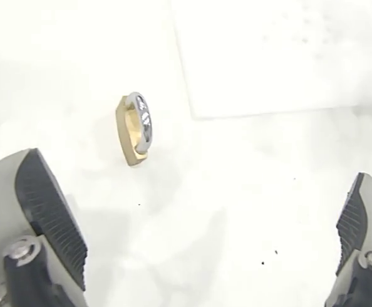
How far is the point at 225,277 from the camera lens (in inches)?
9.80

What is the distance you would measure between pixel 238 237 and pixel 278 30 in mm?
213

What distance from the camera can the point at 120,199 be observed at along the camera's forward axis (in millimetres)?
229

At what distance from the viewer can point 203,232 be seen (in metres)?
0.248

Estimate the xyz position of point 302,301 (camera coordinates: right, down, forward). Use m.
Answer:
(0.110, 0.141, 0.271)

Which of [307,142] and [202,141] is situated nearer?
[202,141]

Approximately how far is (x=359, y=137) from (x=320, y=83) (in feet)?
0.256

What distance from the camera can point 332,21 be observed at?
33.7cm

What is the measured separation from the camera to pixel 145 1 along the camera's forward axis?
26.0 centimetres

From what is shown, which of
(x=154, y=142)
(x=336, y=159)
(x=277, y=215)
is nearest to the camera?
(x=154, y=142)

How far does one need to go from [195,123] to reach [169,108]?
2.6 cm

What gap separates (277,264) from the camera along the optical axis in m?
0.267

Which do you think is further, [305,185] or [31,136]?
[305,185]

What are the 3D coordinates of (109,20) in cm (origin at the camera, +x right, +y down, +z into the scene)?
(-6.2, -10.7, 24.7)

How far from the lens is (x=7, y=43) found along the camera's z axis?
21.9 cm

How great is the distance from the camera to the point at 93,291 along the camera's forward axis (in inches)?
8.44

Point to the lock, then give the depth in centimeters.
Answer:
(136, 135), 20.8 centimeters

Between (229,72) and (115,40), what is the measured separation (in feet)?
0.339
